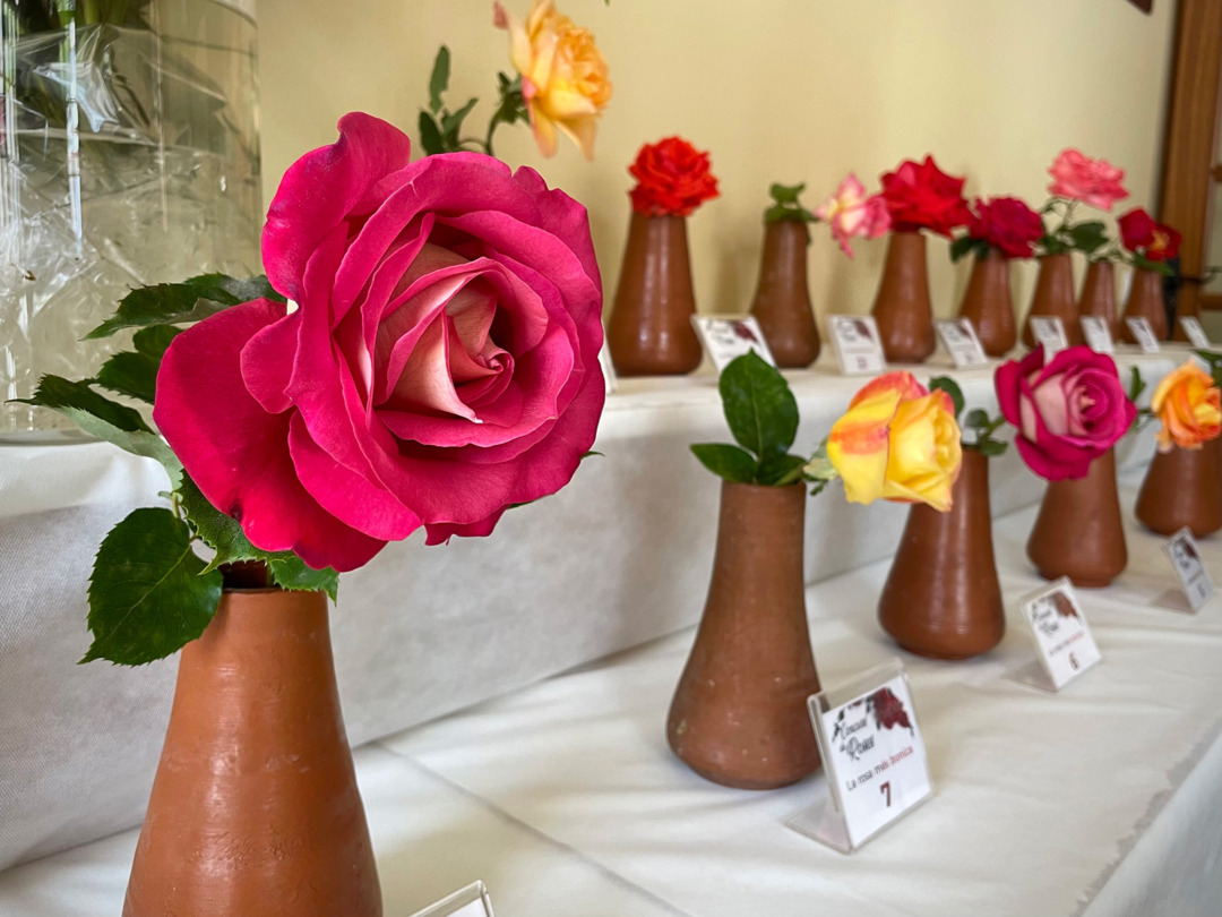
(1) What width must the gripper clear to close on the deep pink rose bloom at (395, 352)? A rough figure will do. Write numbers in words.
Solution: Twelve centimetres.
(2) Say which is more distant from the camera: the clay vase at (751, 650) or the green rose leaf at (184, 301).
Solution: The clay vase.
(3) Which is of larger size, the clay vase at (751, 650) or the acrylic card holder at (867, 760)?
Solution: The clay vase.
